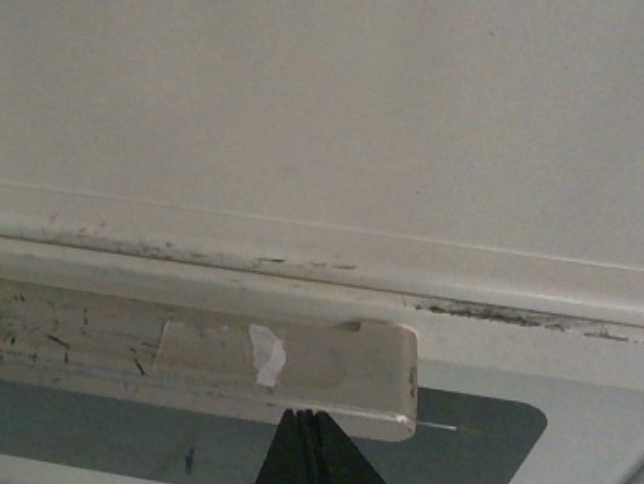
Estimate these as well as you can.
Between the spot at pixel (297, 340) and the spot at pixel (459, 156), the more distant from the lens is the spot at pixel (459, 156).
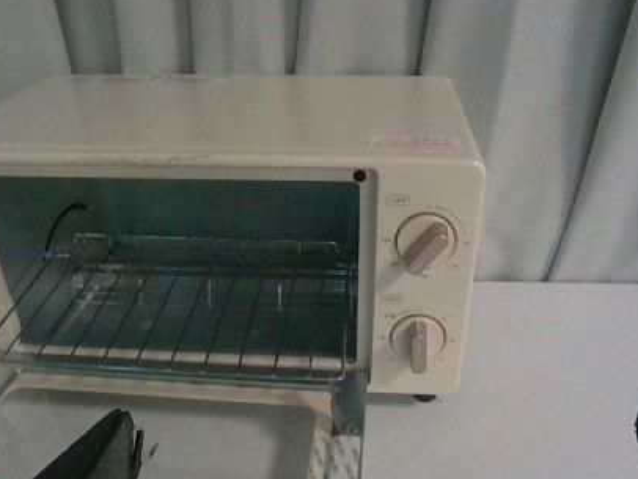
Between the spot at pixel (407, 220) and the spot at pixel (203, 426), the more distant from the lens is the spot at pixel (203, 426).
